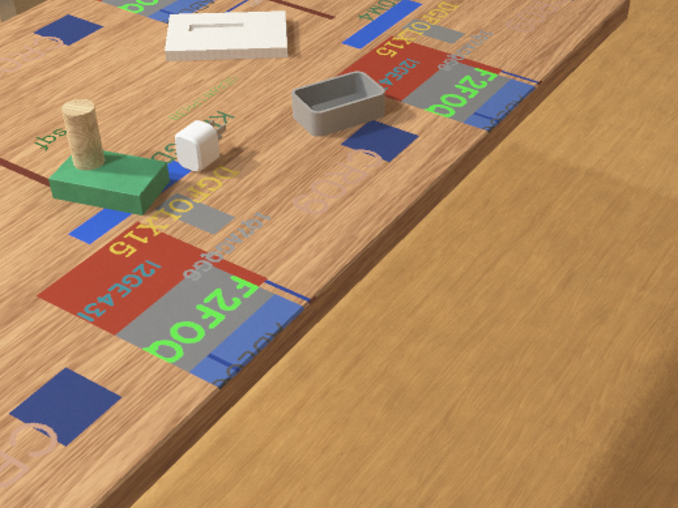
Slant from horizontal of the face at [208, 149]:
89°
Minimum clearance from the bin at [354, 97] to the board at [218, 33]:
9.8 centimeters
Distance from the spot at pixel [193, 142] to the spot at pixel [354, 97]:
18.8 centimeters
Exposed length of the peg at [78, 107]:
5.3 centimeters
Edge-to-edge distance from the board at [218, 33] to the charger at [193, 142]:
15.9 centimeters
